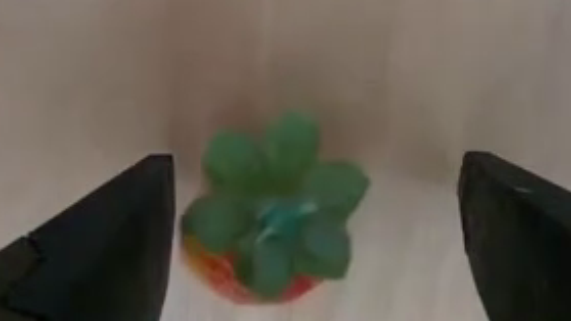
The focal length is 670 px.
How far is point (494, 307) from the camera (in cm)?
9.1
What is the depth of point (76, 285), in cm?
6.5
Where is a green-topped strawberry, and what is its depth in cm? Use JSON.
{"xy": [271, 227], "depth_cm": 10.1}
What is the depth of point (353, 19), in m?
0.107
